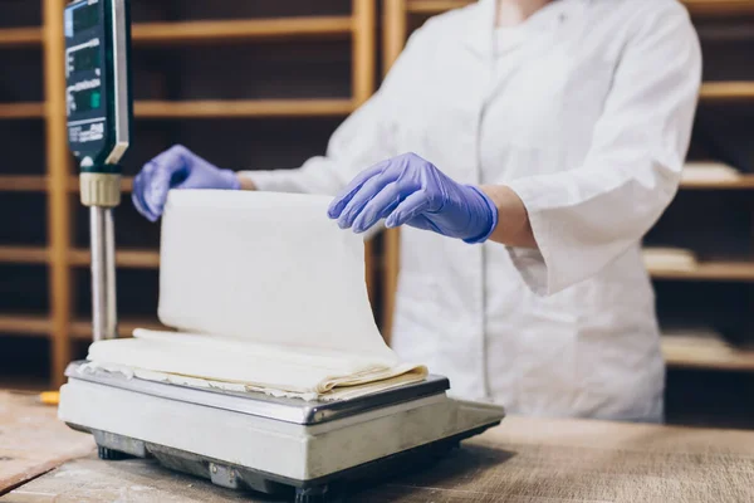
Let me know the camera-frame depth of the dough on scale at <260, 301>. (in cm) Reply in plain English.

130 cm, roughly.

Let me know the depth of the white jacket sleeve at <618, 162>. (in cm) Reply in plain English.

155 cm, roughly.

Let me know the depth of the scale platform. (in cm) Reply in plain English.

113 cm, roughly.

